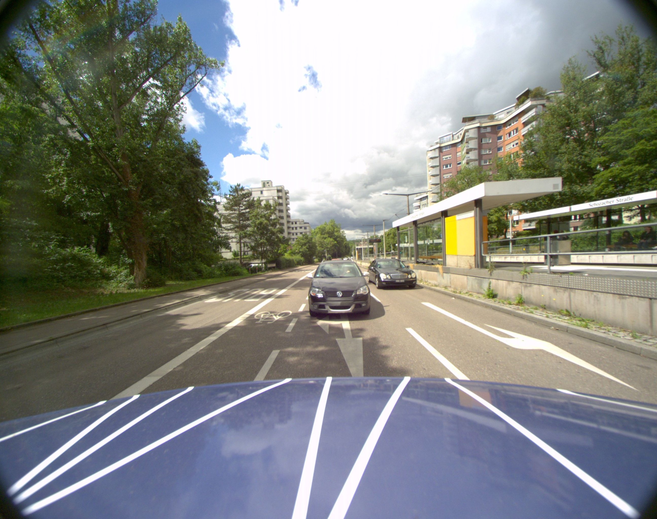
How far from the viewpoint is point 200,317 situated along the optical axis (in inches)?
282

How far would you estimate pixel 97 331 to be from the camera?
18.1 ft

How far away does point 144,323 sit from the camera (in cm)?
663

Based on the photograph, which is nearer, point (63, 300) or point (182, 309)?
point (182, 309)

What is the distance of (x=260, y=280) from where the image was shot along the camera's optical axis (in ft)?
58.5

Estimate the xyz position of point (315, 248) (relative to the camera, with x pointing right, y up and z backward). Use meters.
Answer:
(-3.54, 3.16, -55.54)

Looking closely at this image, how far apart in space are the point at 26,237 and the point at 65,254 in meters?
5.02

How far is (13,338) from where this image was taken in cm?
526

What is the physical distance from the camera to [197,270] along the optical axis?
2171cm

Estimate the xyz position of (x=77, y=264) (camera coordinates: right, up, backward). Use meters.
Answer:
(-13.26, -0.15, -12.13)

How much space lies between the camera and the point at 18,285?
9.66 m

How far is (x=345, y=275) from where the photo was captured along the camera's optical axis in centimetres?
765

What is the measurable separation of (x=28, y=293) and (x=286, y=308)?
10.9 m

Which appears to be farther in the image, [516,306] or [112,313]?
[112,313]

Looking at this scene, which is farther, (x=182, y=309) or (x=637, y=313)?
(x=182, y=309)

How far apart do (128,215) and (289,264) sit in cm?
2746

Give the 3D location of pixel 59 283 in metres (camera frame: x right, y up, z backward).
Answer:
(-12.73, -0.99, -10.87)

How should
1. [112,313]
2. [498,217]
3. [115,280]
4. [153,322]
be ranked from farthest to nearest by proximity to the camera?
[498,217] → [115,280] → [112,313] → [153,322]

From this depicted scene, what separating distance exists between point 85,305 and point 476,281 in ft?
45.2

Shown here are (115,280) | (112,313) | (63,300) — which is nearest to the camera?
(112,313)

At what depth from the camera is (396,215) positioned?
1207 inches

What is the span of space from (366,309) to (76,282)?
1458cm

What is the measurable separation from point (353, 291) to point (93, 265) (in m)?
15.5
